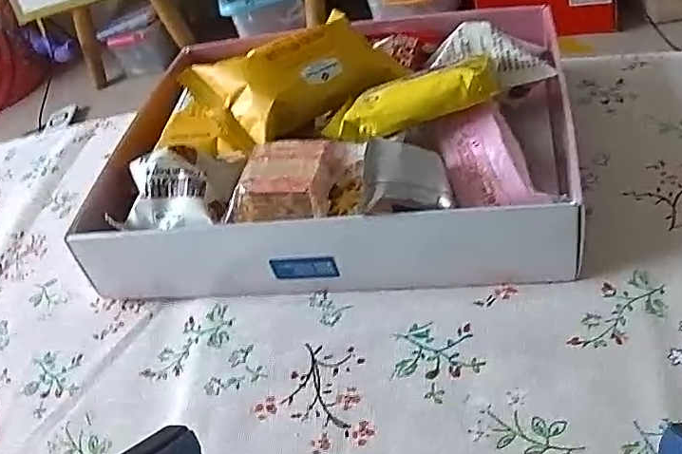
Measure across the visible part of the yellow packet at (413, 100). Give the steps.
Real size ≈ 9.1 cm
Endpoints: (323, 131), (495, 73)
Size in the image = sqrt((495 - 323)^2 + (131 - 73)^2) = 182 px
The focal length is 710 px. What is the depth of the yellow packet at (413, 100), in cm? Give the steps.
Depth = focal length * real size / size in the image = 710 * 9.1 / 182 = 35.5 cm
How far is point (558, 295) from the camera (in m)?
0.315
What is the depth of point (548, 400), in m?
0.277
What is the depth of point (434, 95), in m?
0.331
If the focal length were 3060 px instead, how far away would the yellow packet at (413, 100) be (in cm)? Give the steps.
Depth = focal length * real size / size in the image = 3060 * 9.1 / 182 = 153.0 cm
